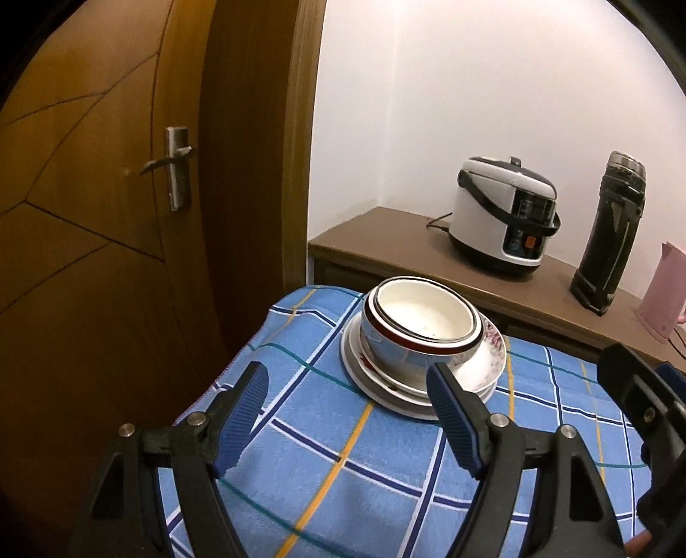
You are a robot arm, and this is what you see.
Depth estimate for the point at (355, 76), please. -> 0.402 metres.
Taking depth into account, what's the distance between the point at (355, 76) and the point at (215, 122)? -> 0.294 metres.
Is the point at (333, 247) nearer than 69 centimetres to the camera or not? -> Yes.
